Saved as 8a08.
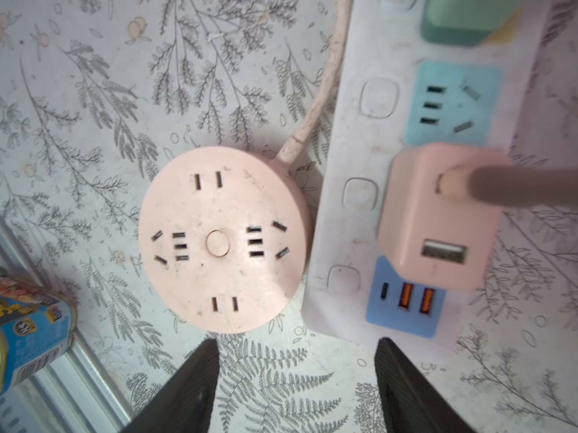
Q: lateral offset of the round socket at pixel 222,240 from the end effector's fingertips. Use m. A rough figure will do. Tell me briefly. 0.04 metres left, roughly.
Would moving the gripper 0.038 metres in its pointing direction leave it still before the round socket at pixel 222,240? Yep
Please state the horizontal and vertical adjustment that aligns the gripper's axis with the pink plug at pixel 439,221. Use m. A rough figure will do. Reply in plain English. 0.04 metres right and 0.05 metres up in the end effector's frame.
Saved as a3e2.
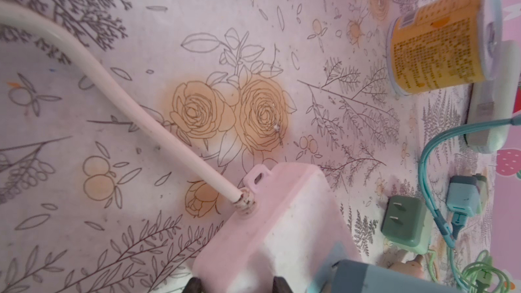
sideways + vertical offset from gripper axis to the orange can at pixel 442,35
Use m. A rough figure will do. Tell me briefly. Shift it 0.17 metres right and 0.09 metres up.
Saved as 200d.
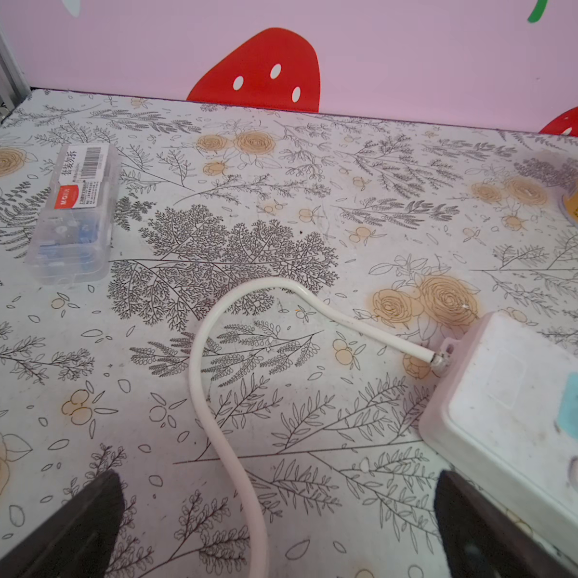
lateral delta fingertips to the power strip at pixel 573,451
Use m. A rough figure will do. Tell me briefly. 0.13 metres right, approximately.
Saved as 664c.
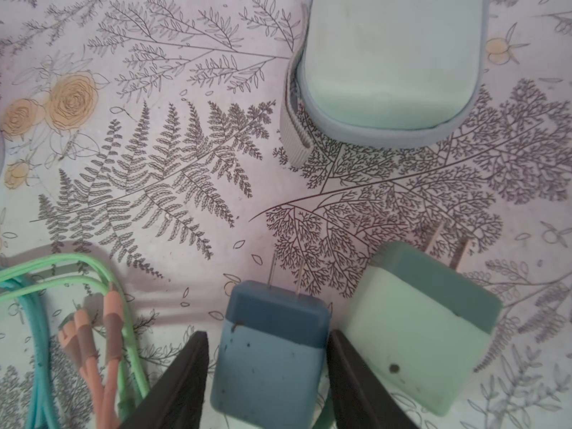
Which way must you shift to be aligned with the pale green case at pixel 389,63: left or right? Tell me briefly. Going by the photo, right.
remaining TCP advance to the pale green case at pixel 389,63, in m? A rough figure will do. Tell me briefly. 0.04 metres along the approach axis.
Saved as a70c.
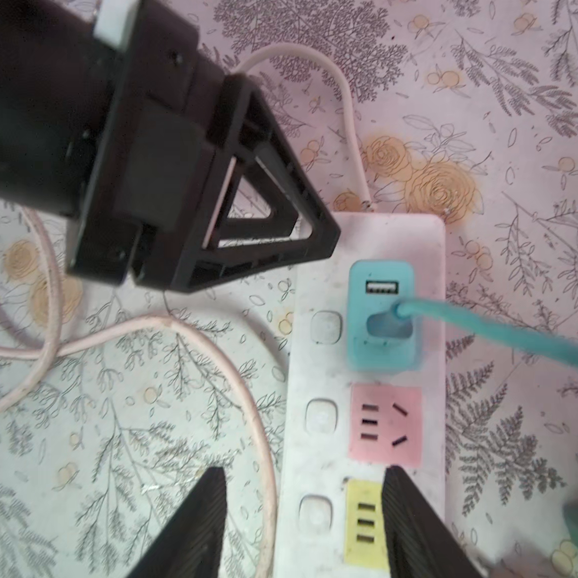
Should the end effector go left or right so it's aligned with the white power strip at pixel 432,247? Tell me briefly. From what I can see, right.
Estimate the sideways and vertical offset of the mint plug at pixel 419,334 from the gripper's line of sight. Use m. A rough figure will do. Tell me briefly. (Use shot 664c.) It needs 0.05 metres right and 0.01 metres up.
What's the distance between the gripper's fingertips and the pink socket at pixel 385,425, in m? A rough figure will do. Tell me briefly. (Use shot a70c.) approx 0.08 metres
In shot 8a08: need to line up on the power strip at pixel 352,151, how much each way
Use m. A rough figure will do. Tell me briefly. Go 0.03 metres right and 0.06 metres up.
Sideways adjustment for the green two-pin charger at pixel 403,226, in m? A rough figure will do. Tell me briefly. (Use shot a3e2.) For the green two-pin charger at pixel 403,226: 0.16 metres right.
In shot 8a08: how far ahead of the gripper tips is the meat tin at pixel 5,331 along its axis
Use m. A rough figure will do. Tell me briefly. 0.05 metres or so.
